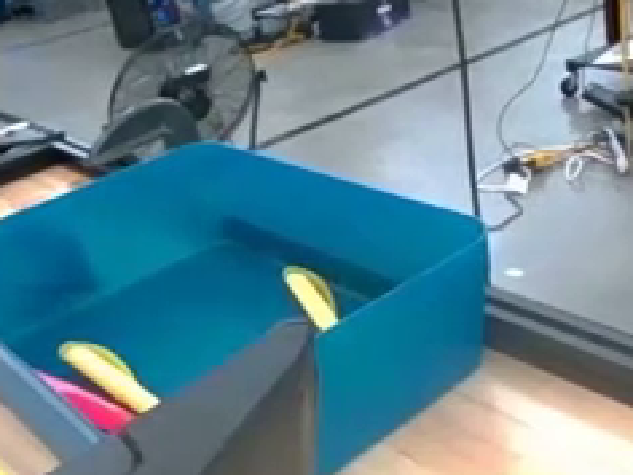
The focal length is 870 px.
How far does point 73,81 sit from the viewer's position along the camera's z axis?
16.005 ft

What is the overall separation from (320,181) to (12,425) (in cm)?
19.5

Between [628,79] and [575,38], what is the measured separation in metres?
1.151

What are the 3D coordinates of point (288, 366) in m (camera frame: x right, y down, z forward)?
(-0.003, 0.013, 0.091)

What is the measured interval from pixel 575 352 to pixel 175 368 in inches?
8.14

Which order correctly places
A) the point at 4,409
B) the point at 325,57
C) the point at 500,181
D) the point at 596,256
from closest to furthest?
the point at 4,409, the point at 596,256, the point at 500,181, the point at 325,57

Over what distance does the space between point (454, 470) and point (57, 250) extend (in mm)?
284

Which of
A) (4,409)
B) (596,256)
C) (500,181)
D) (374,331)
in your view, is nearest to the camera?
(374,331)

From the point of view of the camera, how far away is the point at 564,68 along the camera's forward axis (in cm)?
361.7

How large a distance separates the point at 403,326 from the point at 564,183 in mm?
2378

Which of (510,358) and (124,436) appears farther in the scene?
(510,358)

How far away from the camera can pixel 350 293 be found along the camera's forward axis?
0.489 m

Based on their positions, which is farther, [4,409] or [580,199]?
[580,199]

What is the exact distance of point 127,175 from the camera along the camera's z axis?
0.537 m

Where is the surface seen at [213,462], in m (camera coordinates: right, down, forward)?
(-0.008, 0.017, 0.070)

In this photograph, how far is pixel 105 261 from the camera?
545 millimetres

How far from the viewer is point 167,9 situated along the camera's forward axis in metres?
5.525

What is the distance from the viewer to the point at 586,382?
0.376 metres

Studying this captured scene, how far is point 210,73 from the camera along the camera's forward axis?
316.4 centimetres

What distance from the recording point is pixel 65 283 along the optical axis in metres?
0.534

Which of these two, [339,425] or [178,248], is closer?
[339,425]

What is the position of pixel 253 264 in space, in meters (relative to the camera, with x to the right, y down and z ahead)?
(-0.037, 0.016, 0.545)

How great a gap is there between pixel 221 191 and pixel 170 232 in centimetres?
4.1
